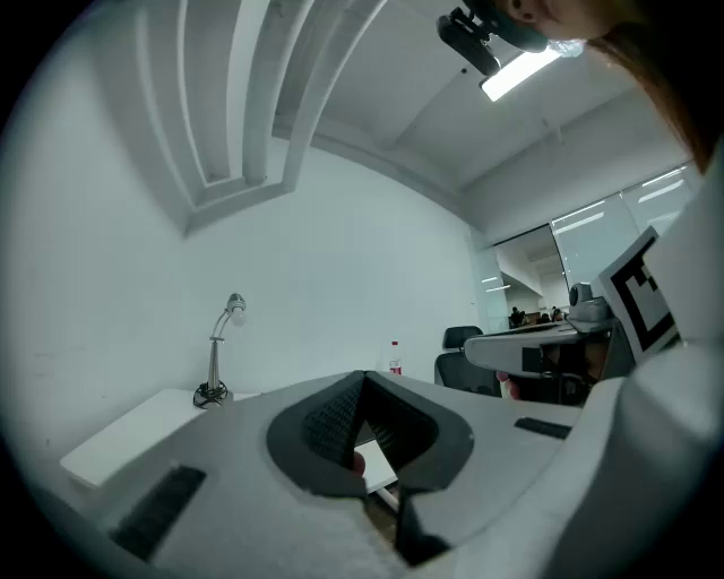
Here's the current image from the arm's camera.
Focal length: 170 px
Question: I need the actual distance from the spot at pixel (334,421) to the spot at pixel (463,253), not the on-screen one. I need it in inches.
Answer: 83.2 inches

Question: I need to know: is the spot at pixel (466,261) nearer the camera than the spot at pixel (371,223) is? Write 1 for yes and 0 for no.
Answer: 0

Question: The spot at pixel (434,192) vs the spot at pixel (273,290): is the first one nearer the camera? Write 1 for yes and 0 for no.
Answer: 0

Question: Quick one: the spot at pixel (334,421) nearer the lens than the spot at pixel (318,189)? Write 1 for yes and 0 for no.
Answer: 1

